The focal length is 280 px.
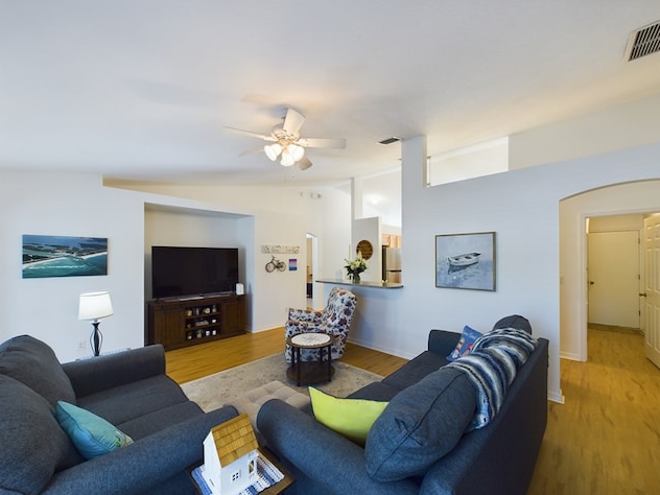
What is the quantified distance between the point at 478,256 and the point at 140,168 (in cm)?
443

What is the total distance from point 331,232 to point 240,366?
4.79 m

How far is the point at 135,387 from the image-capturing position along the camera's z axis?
2.10 meters

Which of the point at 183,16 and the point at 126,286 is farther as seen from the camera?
the point at 126,286

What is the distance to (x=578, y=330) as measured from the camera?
382 centimetres

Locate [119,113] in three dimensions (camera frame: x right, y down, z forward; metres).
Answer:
(-1.67, -1.07, 2.23)

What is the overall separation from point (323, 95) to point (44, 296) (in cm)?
398

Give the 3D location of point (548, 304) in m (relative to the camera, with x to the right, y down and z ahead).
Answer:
(2.25, 0.59, 2.88)

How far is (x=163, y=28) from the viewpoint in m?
1.48

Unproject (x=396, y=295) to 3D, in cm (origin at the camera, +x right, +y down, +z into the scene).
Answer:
(98, 70, 415)

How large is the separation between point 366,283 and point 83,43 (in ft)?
12.8

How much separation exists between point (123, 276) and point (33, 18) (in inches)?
130

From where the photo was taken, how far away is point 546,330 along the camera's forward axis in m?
2.88

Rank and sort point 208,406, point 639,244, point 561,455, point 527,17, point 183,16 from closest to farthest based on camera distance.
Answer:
point 183,16 → point 527,17 → point 561,455 → point 208,406 → point 639,244

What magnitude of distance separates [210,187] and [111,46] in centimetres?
391

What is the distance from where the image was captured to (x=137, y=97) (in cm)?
206

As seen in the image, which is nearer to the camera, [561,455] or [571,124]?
[561,455]

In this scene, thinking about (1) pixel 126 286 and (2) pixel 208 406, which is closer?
(2) pixel 208 406

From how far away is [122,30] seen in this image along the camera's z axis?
146 cm

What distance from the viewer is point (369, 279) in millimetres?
6355

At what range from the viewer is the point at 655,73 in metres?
2.50

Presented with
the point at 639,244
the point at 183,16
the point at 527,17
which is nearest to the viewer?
the point at 183,16

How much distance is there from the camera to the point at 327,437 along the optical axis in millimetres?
1168
